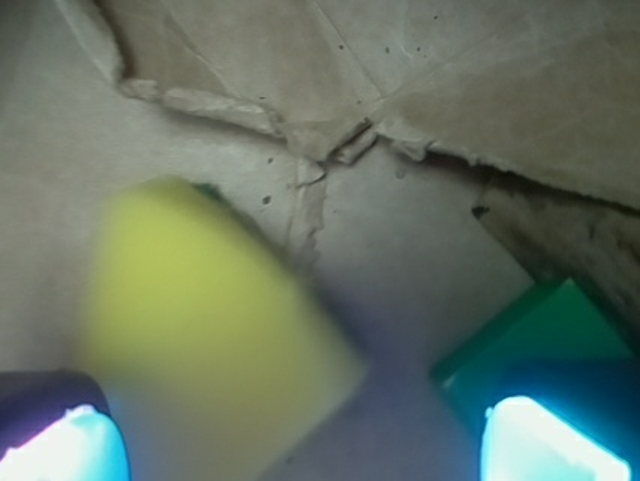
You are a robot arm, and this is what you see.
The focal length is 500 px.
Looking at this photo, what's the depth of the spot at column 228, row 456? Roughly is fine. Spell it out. eighty-seven millimetres
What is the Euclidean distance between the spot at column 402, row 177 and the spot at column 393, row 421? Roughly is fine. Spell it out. forty-seven millimetres
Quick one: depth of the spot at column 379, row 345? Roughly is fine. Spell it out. ninety-five millimetres
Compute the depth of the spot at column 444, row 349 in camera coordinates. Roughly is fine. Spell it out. ninety-five millimetres
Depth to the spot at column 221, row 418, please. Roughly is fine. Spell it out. eighty-six millimetres
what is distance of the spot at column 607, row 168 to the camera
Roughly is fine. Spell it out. eighty-seven millimetres
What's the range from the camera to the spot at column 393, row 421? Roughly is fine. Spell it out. ninety-three millimetres
